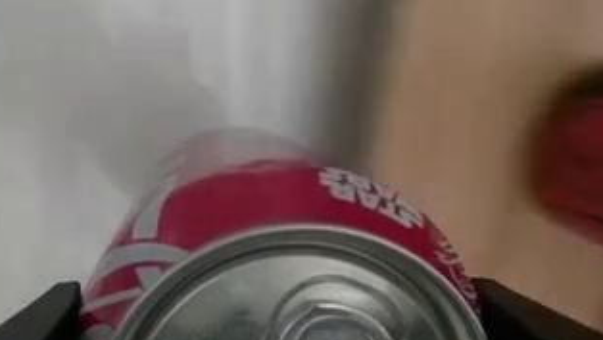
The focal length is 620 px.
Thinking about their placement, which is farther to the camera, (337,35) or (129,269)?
(337,35)

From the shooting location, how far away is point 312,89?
25.5 cm

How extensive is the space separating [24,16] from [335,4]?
11.5cm

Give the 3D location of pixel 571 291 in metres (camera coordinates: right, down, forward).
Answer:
(0.110, 0.050, 0.271)

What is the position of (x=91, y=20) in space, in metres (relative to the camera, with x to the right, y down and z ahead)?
(-0.074, -0.053, 0.218)

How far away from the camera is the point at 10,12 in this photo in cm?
20.7

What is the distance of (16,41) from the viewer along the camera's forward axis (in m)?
0.210

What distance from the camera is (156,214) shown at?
3.86 inches

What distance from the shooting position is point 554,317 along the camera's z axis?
0.309ft

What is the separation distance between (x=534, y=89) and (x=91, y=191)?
16.6cm

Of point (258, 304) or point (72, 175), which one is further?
point (72, 175)

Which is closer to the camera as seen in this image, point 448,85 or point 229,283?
point 229,283

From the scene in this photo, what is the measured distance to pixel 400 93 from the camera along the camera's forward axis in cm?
21.9

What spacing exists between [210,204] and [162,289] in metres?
0.017

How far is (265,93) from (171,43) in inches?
1.63

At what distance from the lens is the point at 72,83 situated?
220mm

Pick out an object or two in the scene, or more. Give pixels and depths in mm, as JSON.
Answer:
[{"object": "board", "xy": [509, 48], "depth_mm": 230}]

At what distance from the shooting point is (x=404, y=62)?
21.7 cm
